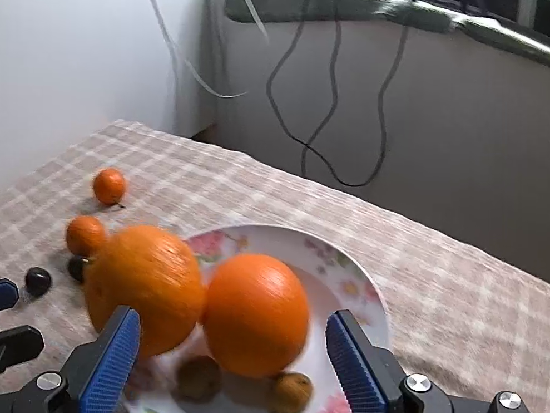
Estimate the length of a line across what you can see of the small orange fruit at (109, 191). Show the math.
Real span ≈ 3.9 cm
Opposite edges: (109, 168), (109, 205)
Apparent span = 205 − 168 = 37 px
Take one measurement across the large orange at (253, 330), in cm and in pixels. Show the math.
Real span ≈ 7.0 cm
Opposite edges: (244, 375), (269, 256)
Apparent span = √((269 − 244)² + (375 − 256)²) = 122 px
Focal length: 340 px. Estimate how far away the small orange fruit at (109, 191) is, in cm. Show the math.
Depth = focal length × real span / apparent span = 340 × 3.9 / 37 = 35.8 cm
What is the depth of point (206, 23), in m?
0.612
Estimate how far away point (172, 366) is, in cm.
20.6
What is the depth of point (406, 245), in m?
0.287
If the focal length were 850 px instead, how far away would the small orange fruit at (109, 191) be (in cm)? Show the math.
Depth = focal length × real span / apparent span = 850 × 3.9 / 37 = 89.6 cm
